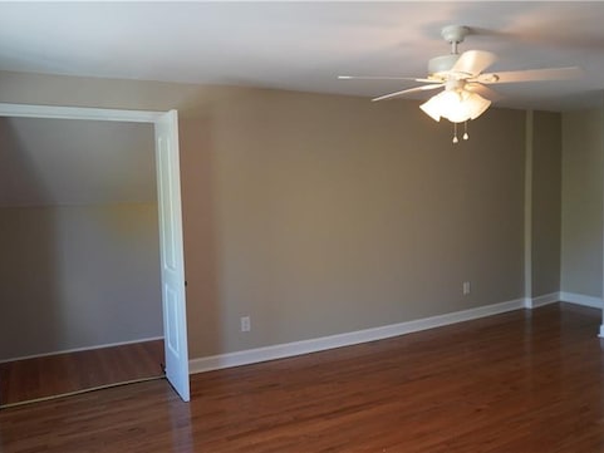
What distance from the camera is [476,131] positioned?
5509 mm

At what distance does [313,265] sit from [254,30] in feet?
7.88

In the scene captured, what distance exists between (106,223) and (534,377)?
4054 millimetres

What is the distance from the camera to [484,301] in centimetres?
568

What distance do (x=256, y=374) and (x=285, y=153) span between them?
1878 mm

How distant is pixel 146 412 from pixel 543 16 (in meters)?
3.39

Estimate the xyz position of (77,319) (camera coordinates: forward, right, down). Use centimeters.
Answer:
(497, -211, 88)

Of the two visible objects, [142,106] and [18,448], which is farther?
[142,106]

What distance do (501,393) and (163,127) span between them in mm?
3100

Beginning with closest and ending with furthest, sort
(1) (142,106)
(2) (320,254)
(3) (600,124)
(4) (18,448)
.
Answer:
(4) (18,448) < (1) (142,106) < (2) (320,254) < (3) (600,124)

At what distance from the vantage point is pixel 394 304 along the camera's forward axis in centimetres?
509

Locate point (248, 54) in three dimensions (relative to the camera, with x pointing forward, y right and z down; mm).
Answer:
(3229, -334, -1080)

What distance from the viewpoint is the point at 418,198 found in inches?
203

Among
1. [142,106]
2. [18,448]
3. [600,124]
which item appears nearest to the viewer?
[18,448]

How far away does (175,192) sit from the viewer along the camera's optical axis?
3613 mm

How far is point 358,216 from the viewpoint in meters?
4.84

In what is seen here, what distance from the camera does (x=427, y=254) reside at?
17.2 ft

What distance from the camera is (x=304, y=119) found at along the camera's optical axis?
453 cm

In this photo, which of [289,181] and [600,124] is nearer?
[289,181]

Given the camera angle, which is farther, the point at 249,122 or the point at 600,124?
the point at 600,124

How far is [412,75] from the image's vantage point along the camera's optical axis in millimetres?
3833

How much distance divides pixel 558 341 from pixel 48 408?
4274 millimetres

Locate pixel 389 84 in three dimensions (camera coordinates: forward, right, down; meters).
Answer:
(4.17, 0.73, -1.17)
